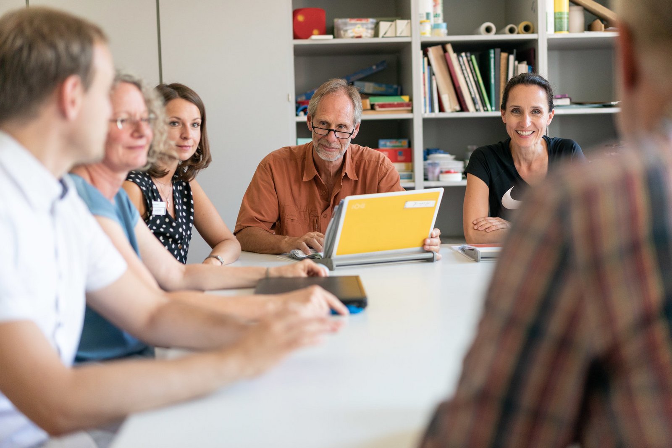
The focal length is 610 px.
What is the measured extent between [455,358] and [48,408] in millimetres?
598

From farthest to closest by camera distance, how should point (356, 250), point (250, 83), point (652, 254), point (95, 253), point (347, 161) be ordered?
1. point (250, 83)
2. point (347, 161)
3. point (356, 250)
4. point (95, 253)
5. point (652, 254)

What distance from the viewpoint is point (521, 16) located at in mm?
3455

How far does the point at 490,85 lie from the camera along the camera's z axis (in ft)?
11.0

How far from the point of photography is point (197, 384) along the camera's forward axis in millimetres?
818

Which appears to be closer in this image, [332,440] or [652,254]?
[652,254]

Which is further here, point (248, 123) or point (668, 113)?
point (248, 123)

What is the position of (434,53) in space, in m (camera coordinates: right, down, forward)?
(0.53, -0.92, 3.32)

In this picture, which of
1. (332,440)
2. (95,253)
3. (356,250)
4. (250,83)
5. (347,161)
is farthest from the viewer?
(250,83)

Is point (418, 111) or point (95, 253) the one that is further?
point (418, 111)

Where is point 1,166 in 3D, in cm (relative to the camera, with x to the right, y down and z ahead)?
(-46, -8, 84)

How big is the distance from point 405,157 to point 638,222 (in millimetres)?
3040

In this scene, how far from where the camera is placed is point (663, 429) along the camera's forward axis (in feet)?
1.41

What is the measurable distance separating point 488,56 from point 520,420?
315 centimetres

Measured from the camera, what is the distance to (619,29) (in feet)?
1.57

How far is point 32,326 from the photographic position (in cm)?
78

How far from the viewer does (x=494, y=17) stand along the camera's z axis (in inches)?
144

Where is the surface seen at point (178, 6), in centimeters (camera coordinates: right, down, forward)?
(-82, -114, 320)

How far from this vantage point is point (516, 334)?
438 millimetres

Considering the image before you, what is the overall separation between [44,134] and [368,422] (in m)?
0.61

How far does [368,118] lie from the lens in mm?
3307

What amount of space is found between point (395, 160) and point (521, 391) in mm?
3018

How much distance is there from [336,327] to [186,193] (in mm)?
1440
